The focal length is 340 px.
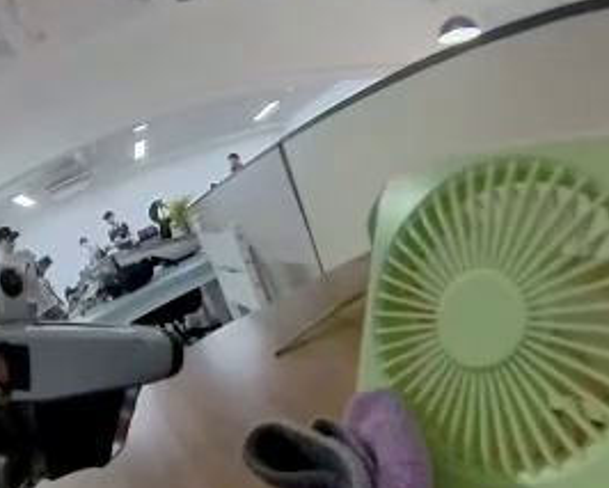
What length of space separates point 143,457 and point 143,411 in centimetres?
10.6

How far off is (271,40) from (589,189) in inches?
182.11

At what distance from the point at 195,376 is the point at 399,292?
34.4 centimetres

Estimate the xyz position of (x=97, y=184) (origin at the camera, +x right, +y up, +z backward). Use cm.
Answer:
(-268.0, 85.2, -450.4)

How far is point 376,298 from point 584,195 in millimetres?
99

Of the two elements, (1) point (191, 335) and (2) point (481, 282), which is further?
(1) point (191, 335)

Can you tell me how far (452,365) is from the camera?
110mm

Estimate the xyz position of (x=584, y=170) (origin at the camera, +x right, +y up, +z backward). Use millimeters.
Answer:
(80, 27, -83)

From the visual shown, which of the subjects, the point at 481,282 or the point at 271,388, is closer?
the point at 481,282

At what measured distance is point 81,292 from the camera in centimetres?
151.1

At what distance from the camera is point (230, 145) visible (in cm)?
524.5

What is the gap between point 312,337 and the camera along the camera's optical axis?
1.225 feet

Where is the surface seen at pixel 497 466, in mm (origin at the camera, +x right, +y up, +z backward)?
(61, -71, -85)

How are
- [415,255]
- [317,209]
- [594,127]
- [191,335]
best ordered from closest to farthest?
[415,255] < [594,127] < [317,209] < [191,335]

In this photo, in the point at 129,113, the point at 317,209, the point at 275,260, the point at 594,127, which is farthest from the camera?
the point at 129,113

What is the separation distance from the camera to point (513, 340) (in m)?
0.09

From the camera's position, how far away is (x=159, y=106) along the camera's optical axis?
3.81 m

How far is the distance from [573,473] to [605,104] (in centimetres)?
35.0

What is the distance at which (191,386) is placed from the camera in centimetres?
38.5

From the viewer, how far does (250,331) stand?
19.02 inches

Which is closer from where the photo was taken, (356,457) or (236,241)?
(356,457)

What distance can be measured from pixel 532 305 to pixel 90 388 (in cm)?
17.5

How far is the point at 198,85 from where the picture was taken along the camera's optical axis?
3.88 m
